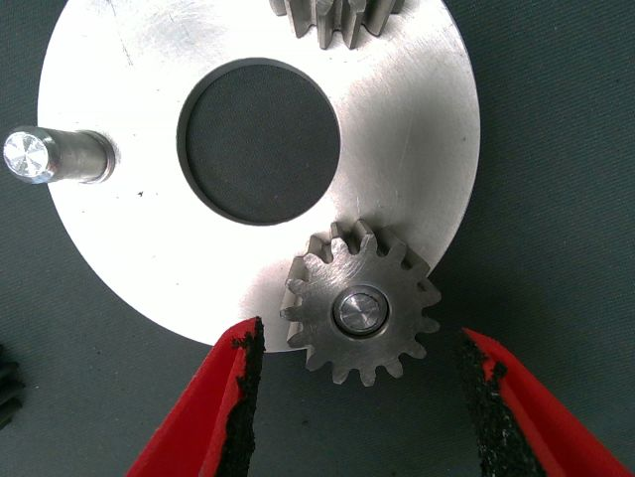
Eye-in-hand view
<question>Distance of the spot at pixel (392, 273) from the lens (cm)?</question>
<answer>9.5 centimetres.</answer>
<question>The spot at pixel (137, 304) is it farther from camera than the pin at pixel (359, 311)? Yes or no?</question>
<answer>Yes.</answer>
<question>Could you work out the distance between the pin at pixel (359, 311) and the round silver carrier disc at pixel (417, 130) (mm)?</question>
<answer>58 millimetres.</answer>
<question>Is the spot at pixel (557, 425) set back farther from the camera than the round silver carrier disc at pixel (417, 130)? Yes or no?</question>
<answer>No.</answer>
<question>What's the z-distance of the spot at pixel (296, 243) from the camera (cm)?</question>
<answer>12.3 centimetres.</answer>
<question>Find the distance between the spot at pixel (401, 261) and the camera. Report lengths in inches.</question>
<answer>3.7 inches.</answer>
